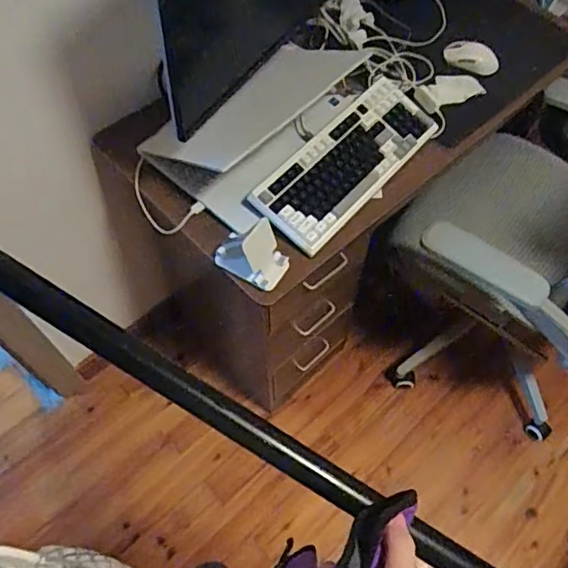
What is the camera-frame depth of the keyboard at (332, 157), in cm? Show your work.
Edges: (276, 229), (409, 98)
Real span across the view ≈ 32.4 cm
Span in pixels = √((409 - 276)² + (229 - 98)²) = 187 px
Focal length ≈ 550 px
Distance from the camera = focal length × real span / span in pixels = 550 × 32.4 / 187 = 95.3 cm
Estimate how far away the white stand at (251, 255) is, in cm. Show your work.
Edges: (234, 234), (265, 292)
Real span across the view ≈ 10.3 cm
Span in pixels = √((265 - 234)² + (292 - 234)²) = 66 px
Distance from the camera = focal length × real span / span in pixels = 550 × 10.3 / 66 = 85.8 cm
